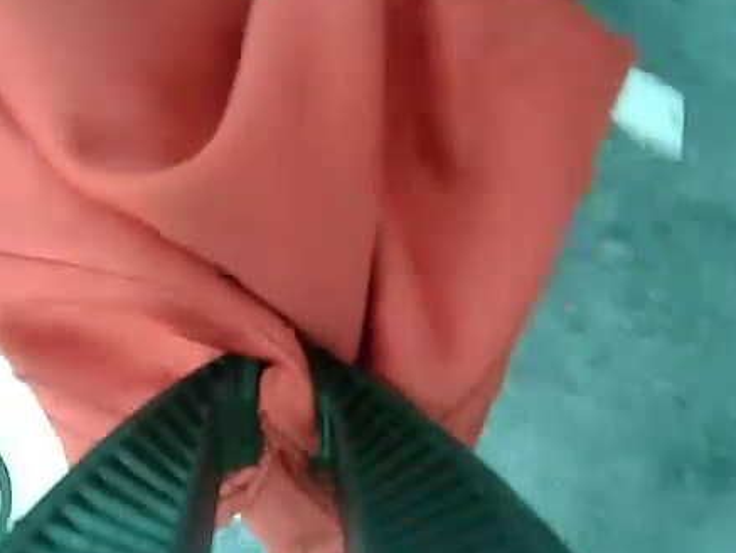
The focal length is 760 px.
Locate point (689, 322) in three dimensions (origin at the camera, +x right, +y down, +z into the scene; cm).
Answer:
(9.7, 1.4, 23.8)

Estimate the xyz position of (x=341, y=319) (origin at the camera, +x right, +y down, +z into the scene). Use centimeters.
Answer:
(-0.5, 0.8, 13.6)

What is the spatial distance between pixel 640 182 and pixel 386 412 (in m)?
0.141

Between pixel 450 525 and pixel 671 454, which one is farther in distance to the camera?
pixel 671 454

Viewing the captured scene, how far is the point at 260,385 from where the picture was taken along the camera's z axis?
12.6cm

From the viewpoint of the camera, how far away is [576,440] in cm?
24.9

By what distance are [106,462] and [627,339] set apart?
180 millimetres

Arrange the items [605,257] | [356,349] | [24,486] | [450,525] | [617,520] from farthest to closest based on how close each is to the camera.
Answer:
[617,520] > [605,257] > [24,486] > [356,349] > [450,525]

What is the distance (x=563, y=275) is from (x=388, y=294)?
0.355 feet

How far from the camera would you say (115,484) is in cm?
9.5

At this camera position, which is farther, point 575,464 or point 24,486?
point 575,464

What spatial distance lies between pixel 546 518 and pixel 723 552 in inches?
2.36

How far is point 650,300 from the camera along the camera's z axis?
0.235m

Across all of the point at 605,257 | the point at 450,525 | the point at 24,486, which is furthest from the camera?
the point at 605,257

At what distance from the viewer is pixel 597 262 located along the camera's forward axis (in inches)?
9.09

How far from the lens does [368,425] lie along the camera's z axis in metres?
0.113

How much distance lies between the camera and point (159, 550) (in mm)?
87

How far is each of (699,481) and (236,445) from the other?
0.621ft

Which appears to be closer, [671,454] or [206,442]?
[206,442]

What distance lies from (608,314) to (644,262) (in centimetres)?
1.9

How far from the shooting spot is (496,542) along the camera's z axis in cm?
9.0

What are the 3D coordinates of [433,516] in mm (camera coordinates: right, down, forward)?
(8, 29, 94)

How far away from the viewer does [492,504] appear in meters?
0.095
